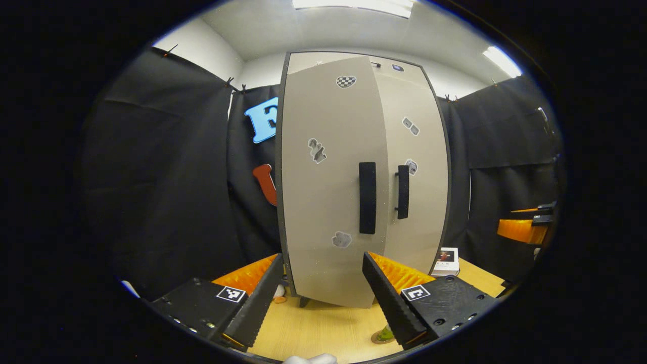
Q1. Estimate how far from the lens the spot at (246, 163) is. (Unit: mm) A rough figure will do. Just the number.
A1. 920

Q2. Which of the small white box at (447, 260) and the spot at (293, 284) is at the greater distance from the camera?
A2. small white box at (447, 260)

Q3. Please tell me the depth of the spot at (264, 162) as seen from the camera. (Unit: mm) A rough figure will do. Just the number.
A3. 940

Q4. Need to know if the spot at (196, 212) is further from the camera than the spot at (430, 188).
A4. yep

